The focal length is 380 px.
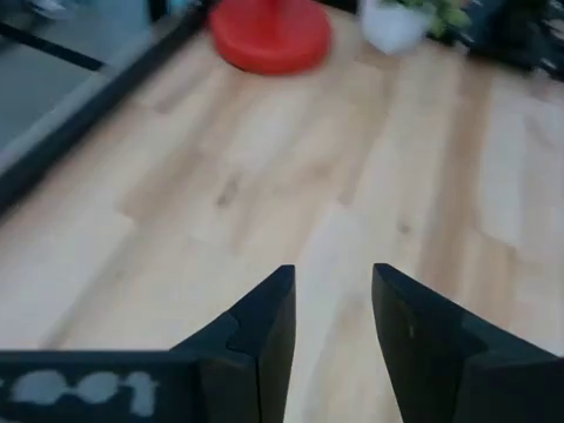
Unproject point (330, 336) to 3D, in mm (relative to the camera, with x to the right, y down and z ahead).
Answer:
(36, 92, 276)

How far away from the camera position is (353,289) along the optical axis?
0.978 ft

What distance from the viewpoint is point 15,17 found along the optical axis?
189.2 centimetres

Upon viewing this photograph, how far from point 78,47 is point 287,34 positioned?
1751mm

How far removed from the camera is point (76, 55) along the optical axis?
1.773 m

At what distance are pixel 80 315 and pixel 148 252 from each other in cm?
6.3

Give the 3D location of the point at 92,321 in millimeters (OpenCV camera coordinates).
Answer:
(-132, 77, 270)

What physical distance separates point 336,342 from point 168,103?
0.288 meters

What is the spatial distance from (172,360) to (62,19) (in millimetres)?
2371

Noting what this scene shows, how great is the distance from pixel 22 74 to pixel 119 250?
5.849ft

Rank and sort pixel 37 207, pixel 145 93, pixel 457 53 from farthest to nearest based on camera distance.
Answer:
pixel 457 53
pixel 145 93
pixel 37 207

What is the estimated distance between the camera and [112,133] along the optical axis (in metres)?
0.371

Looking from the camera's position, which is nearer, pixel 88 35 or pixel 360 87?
pixel 360 87

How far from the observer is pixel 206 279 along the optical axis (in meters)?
0.294

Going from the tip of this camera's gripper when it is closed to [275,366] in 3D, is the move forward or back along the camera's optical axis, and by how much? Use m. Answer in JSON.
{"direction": "back", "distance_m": 0.040}

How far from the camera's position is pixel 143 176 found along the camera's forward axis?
345mm

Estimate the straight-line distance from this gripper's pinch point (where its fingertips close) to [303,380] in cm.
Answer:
17.7

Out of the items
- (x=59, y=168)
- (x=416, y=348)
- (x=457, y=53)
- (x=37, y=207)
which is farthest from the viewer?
(x=457, y=53)

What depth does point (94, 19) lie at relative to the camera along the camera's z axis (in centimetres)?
195.1

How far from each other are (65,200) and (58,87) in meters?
1.600

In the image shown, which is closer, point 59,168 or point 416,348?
point 416,348

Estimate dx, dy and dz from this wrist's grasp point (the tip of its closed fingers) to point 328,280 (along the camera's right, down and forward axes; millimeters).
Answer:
(21, 34, 193)

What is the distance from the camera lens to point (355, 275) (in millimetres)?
306

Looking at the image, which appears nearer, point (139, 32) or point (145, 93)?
point (145, 93)

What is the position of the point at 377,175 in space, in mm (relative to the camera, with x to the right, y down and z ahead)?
(94, -35, 368)

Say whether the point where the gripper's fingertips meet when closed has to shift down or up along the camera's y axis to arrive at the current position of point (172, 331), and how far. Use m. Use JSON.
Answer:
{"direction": "down", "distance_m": 0.064}

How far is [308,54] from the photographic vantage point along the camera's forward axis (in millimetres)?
435
